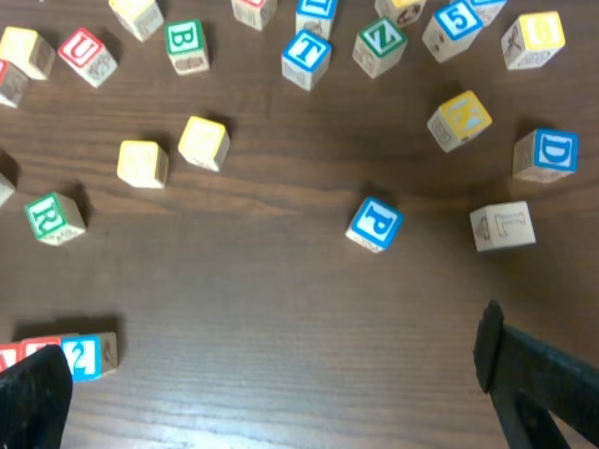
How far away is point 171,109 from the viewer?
0.346m

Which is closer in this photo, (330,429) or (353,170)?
(330,429)

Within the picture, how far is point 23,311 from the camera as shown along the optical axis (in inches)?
12.29

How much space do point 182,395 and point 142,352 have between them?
0.046 m

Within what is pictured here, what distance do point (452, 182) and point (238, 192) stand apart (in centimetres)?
17.5

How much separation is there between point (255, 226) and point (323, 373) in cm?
12.6

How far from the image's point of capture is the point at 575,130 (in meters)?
0.353

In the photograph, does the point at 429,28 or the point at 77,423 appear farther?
the point at 429,28

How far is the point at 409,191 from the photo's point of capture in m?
0.339

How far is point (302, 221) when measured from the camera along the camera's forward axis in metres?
0.332

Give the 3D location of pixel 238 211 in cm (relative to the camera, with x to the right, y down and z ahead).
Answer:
(-5.0, -1.1, 33.2)

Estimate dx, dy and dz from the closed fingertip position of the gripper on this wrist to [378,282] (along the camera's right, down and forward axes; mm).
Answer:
(70, 11, 231)

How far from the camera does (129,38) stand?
358mm

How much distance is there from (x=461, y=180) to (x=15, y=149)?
15.11 inches

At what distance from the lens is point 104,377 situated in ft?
1.002

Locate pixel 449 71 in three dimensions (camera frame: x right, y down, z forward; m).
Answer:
(0.129, -0.132, 0.360)

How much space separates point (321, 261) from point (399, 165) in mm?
103

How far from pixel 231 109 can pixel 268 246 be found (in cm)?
12.4

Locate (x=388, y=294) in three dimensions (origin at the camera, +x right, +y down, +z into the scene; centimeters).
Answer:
(6.9, 5.5, 32.4)

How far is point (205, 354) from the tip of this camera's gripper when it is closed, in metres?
0.236

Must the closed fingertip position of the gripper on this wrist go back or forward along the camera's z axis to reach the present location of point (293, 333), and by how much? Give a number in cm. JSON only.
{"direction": "forward", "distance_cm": 22.2}

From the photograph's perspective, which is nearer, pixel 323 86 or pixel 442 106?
pixel 442 106

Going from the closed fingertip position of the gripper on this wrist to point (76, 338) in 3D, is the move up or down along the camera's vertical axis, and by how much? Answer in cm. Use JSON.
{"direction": "down", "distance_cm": 4.9}

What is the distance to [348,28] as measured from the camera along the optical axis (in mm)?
365

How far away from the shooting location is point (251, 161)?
0.340 meters
